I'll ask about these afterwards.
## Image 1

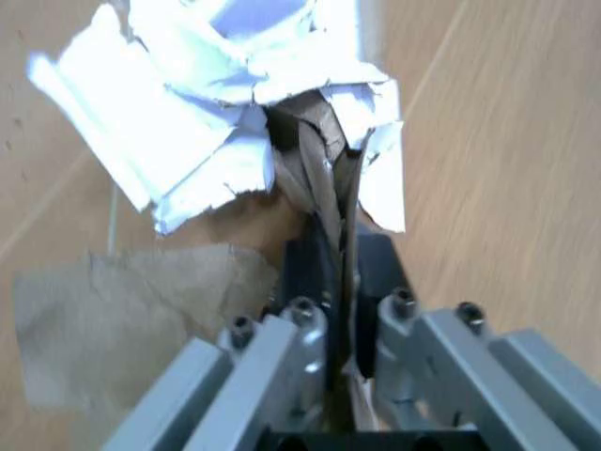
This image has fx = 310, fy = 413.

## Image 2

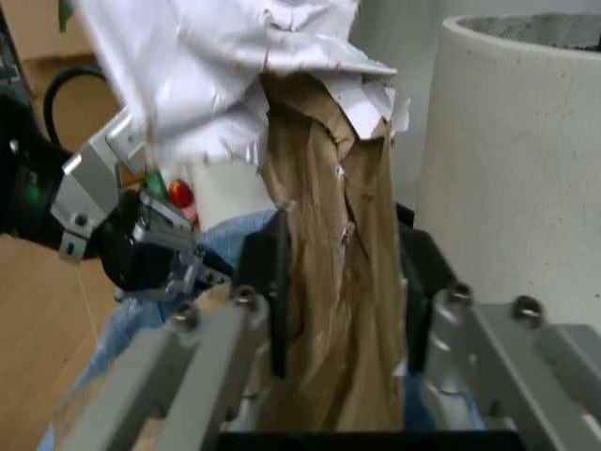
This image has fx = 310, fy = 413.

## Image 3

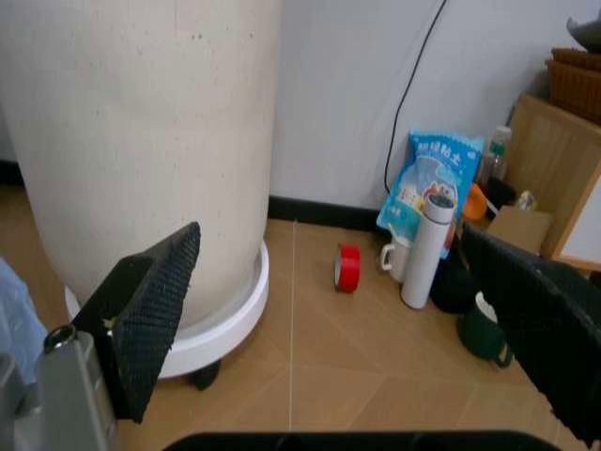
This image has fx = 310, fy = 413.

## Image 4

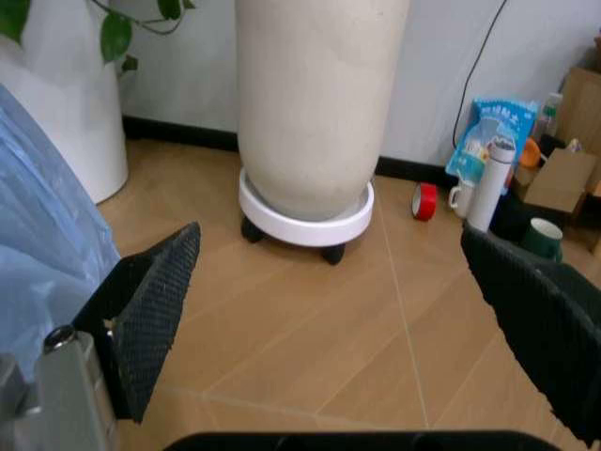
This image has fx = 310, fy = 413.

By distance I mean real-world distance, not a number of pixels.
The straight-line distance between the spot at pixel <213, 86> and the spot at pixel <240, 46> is 21.0 inches.
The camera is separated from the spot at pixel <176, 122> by 47.9 inches.
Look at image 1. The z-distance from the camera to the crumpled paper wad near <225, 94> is 4.1 inches.
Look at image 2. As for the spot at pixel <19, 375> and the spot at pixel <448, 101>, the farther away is the spot at pixel <19, 375>.
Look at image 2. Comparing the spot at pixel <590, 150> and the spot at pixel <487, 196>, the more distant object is the spot at pixel <487, 196>.
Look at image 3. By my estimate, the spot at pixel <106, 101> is 13.0 inches from the camera.
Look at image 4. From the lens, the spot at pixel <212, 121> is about 47.4 inches away.
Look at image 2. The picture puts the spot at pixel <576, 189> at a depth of 8.3 inches.
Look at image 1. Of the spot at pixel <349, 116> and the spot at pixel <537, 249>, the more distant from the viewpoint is the spot at pixel <537, 249>.
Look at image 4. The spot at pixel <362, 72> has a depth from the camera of 23.9 inches.
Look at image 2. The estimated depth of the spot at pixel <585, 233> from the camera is 8.4 inches.
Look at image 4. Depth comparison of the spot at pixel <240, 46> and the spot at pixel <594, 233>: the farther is the spot at pixel <594, 233>.
